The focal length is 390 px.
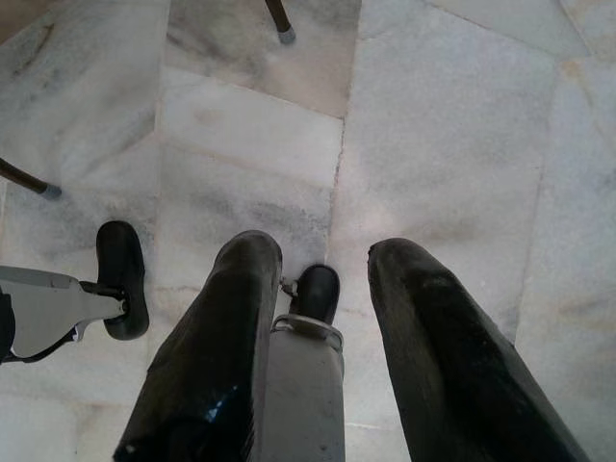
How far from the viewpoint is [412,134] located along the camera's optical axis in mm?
627

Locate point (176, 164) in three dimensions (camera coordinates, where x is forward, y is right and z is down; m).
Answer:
(0.641, -0.216, -0.103)

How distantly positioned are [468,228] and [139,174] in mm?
547

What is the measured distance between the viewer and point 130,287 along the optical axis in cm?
59.8

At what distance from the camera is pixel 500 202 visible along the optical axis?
0.627 meters

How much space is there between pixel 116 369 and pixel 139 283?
16.4 centimetres

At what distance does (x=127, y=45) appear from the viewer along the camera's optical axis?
2.093 feet

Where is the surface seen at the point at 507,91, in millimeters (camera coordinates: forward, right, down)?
(628, 325, -219)

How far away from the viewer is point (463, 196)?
24.71 inches

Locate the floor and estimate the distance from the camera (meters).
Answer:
[452,125], 0.625 meters

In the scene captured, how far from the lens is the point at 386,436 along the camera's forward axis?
2.118ft

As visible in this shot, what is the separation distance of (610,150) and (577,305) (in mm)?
258

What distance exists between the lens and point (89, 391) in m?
0.659

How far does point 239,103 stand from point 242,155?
85 mm

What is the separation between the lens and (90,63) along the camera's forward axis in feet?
2.103
